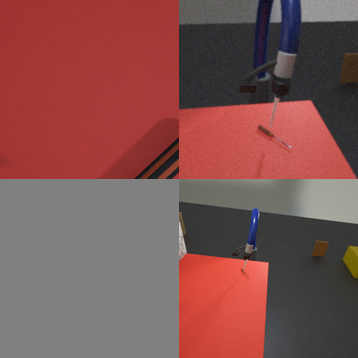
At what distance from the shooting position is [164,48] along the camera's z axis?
16.5cm

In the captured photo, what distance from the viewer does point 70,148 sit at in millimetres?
169

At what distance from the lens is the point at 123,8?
0.167 meters

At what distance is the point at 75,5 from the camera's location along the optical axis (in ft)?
0.553

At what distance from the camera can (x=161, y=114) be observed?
165 millimetres

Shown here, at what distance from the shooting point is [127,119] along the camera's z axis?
16.6 cm

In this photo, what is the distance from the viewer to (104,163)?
0.167 m

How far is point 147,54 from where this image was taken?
0.166m
